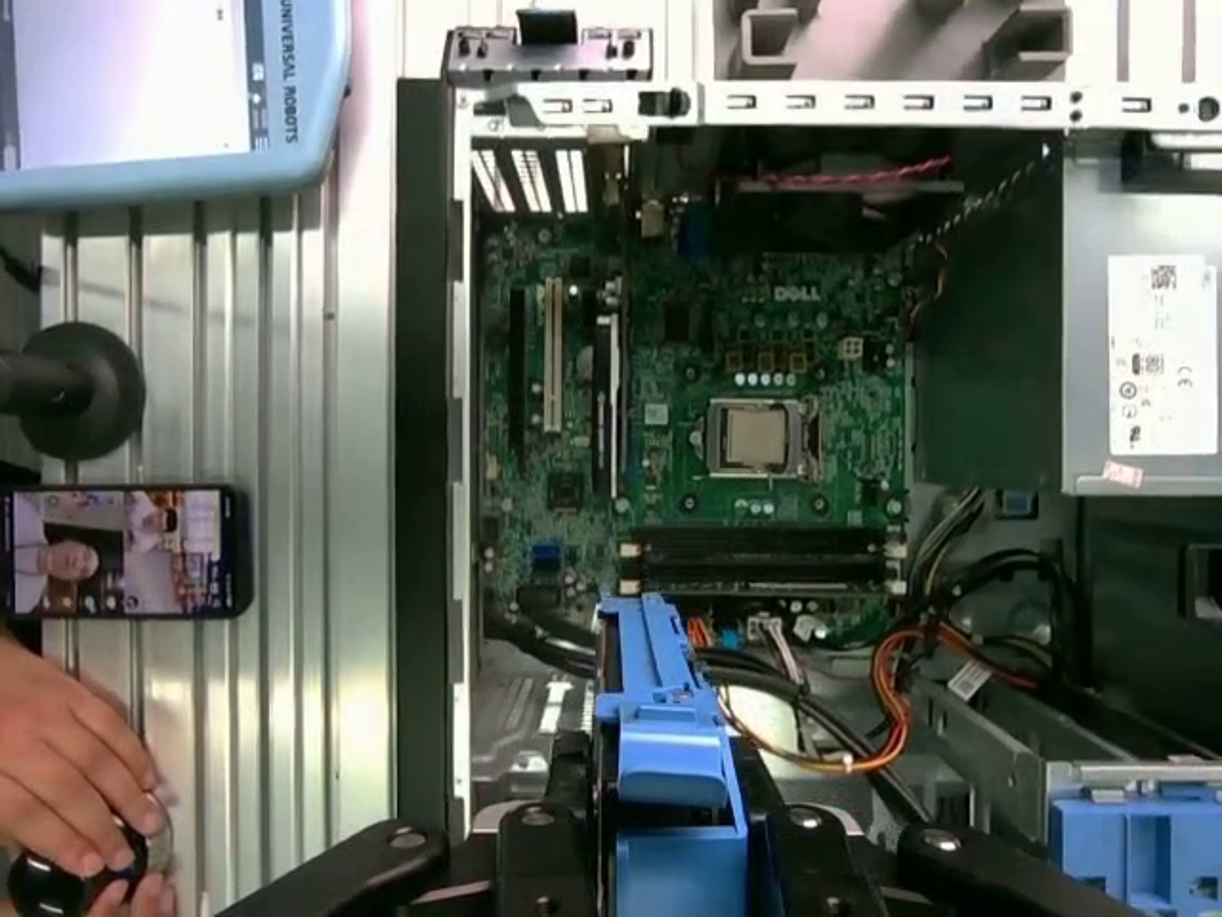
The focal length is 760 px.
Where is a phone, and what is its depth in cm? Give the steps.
Pixel: (125, 551)
Opposite edges: (123, 485), (128, 617)
Size in the image = sqrt((128 - 123)^2 + (617 - 485)^2) = 132 px
True size ≈ 7.8 cm
Depth = focal length * true size / size in the image = 760 * 7.8 / 132 = 44.9 cm
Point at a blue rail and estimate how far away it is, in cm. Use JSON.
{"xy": [659, 734], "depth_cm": 13.0}
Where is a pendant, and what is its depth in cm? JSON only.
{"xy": [155, 86], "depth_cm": 41.9}
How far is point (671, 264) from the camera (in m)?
0.43
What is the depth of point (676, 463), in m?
0.43
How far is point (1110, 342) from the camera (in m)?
0.29
